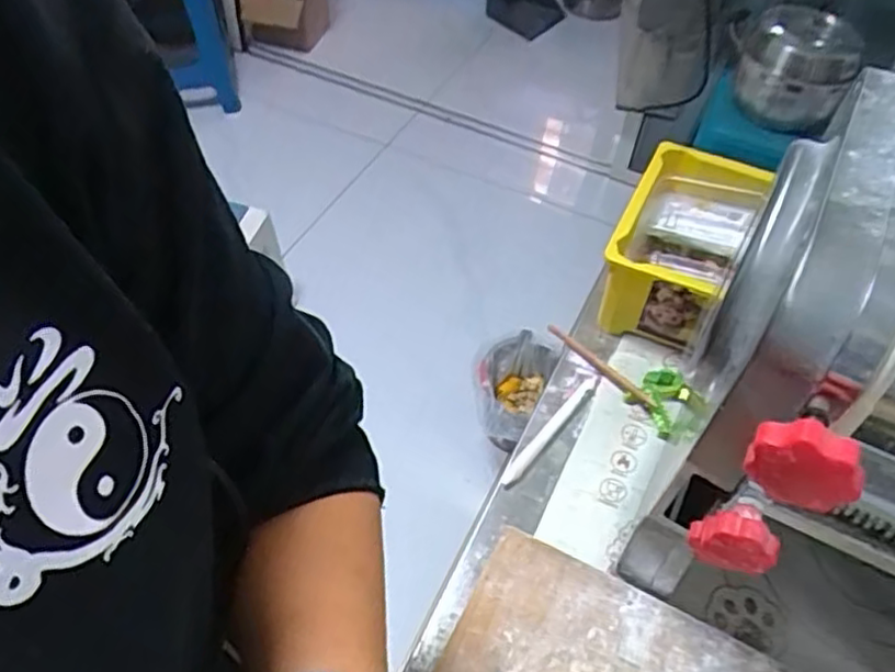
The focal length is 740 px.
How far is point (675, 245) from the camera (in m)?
0.69
